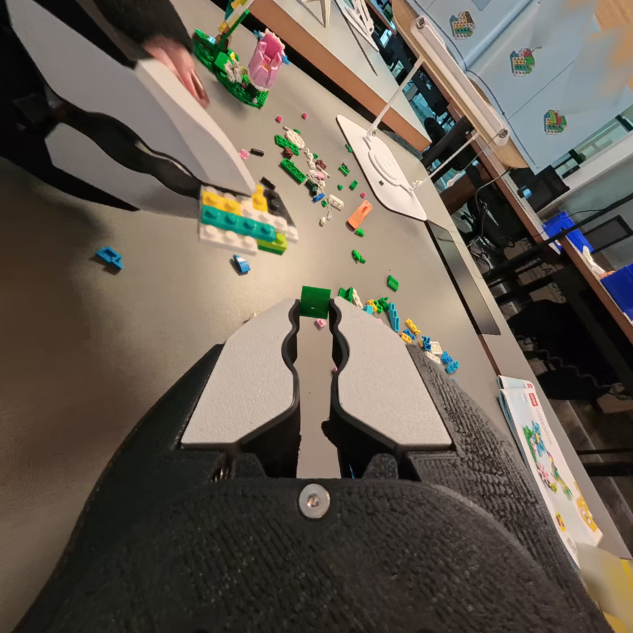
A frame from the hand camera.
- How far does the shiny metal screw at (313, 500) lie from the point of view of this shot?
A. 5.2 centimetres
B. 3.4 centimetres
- A
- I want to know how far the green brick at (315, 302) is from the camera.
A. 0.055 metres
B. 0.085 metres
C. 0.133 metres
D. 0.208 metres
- C
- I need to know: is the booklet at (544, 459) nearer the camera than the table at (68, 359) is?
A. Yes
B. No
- B
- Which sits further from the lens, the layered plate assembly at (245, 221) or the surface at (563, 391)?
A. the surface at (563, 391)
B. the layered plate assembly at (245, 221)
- A
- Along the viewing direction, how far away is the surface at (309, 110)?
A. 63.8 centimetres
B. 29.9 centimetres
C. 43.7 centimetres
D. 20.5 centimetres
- C
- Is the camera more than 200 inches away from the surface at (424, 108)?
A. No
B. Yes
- A
